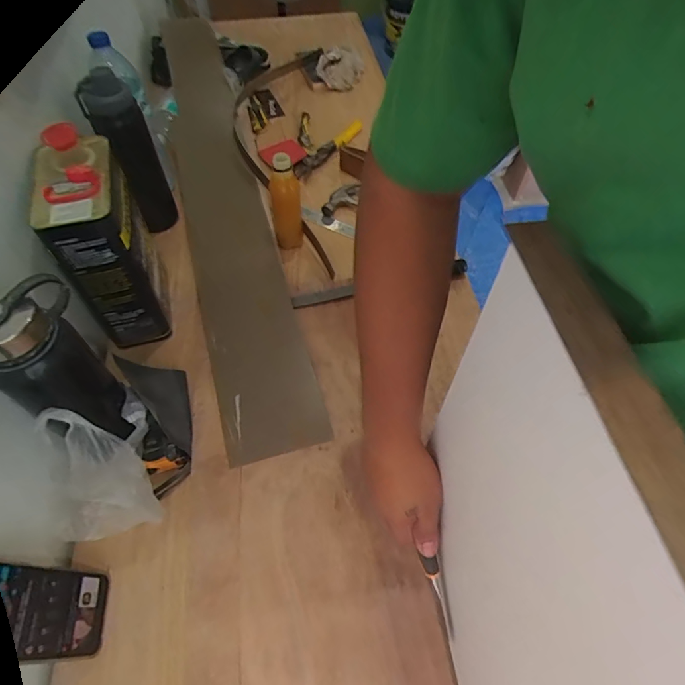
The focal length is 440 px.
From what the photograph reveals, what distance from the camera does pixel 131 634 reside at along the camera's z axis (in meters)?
0.472

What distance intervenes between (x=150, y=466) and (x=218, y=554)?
5.58 inches

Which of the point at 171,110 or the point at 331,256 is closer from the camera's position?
the point at 331,256

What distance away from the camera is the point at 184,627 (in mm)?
475

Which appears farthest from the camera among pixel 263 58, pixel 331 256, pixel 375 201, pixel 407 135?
pixel 263 58

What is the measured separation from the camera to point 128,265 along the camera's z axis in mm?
560

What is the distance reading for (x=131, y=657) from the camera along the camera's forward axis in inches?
18.12

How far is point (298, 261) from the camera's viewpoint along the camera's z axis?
0.783m

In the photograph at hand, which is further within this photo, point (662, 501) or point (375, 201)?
point (375, 201)

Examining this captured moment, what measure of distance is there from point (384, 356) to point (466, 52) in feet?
0.751

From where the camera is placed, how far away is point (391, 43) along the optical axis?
2.270 meters

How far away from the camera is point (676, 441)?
0.165m

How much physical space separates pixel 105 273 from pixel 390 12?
7.695 ft

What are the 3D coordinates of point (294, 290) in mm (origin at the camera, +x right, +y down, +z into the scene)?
(-81, -88, 741)

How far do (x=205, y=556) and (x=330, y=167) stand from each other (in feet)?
2.457

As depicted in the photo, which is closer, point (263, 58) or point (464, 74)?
point (464, 74)

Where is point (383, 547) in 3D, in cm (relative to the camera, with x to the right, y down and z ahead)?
(4.8, 24.2, 52.0)

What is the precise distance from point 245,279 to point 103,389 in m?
0.298

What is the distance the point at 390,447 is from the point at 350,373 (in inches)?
9.59

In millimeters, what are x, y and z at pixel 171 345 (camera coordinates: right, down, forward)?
(-264, 5, 681)

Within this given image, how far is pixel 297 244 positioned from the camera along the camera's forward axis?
80.5 cm

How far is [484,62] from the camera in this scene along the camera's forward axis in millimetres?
233

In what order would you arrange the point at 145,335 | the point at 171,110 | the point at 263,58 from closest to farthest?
the point at 145,335 < the point at 171,110 < the point at 263,58
